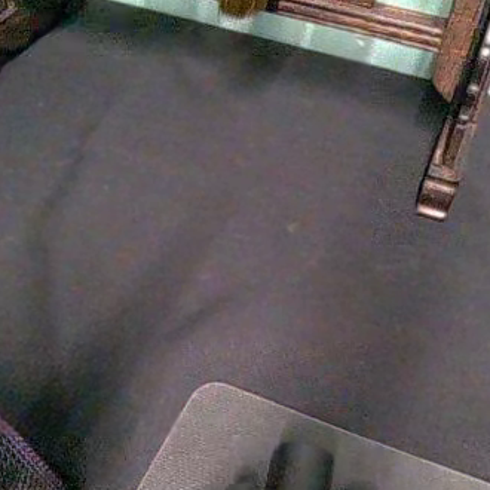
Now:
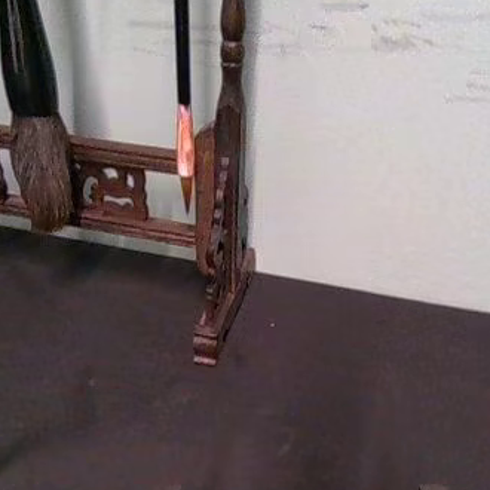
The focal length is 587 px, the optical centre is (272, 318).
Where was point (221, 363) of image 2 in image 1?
[454, 217]
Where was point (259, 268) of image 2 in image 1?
out of view
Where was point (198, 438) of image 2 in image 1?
[433, 318]
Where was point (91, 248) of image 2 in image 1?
[267, 46]
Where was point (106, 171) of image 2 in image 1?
out of view
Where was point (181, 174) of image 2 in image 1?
out of view
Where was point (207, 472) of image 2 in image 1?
[449, 366]
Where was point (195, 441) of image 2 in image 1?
[429, 322]
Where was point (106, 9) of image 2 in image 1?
out of view
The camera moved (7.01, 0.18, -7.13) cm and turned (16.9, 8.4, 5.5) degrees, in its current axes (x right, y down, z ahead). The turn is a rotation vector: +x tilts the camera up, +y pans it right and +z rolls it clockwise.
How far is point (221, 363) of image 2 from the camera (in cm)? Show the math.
Same point in image 1: (454, 217)
Lens distortion: small
Without the rotation = (454, 217) rotated by (-16.9, -8.4, -5.5) degrees = (360, 380)
Disparity in x = 360 - 221 = 139 px
Pixels from centre = 360 - 272 = 88 px
Depth = (focal length * move right - pixels from centre * move ahead) / disparity = (587 * 7.01 - 88 * (-7.13)) / 139 = (4114.87 - (-627.44)) / 139 = 4742.31 / 139 = 34.1 cm
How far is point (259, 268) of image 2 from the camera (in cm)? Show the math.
Same point in image 1: out of view, so can't triangulate
Depth by eye: about 41.6 cm
